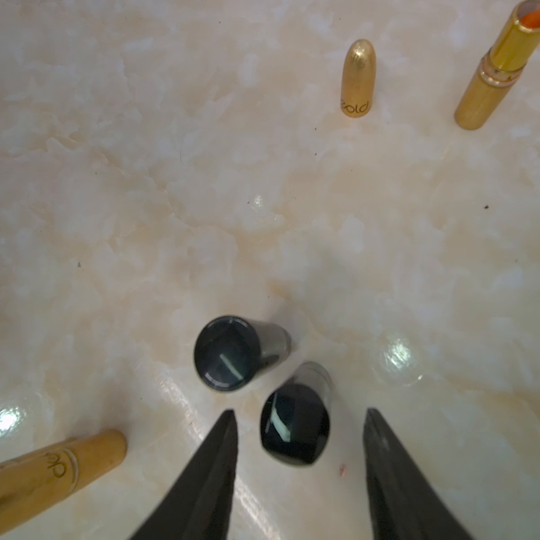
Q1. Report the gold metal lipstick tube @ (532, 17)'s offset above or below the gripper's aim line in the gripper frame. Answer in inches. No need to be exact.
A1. Up 5 in.

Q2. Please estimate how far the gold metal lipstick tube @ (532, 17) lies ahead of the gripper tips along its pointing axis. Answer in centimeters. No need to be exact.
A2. About 9 cm.

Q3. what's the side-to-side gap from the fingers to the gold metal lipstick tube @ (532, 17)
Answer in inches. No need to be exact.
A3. Right 4 in.

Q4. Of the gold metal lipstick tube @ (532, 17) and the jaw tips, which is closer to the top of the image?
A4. The gold metal lipstick tube @ (532, 17).

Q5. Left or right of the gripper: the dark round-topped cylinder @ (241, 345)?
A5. Left.

